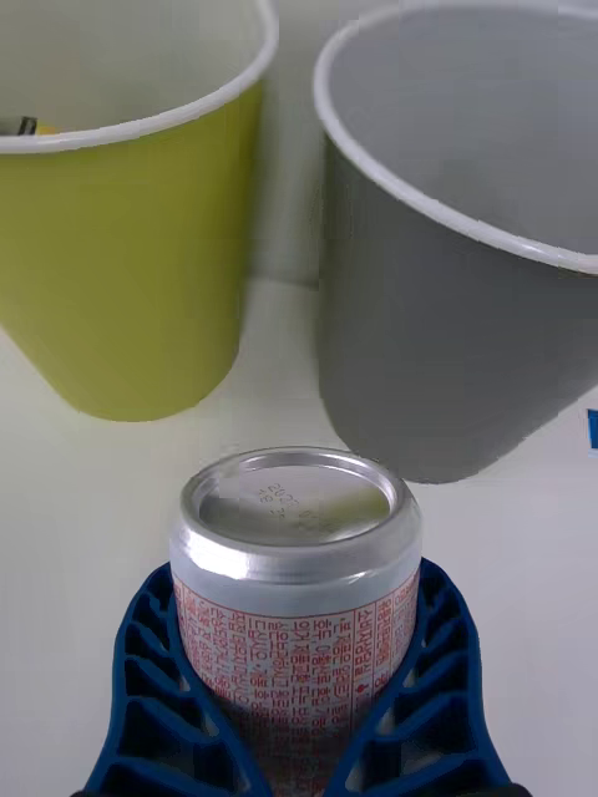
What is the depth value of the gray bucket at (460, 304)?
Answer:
About 0.182 m.
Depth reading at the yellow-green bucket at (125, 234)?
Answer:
About 0.206 m.
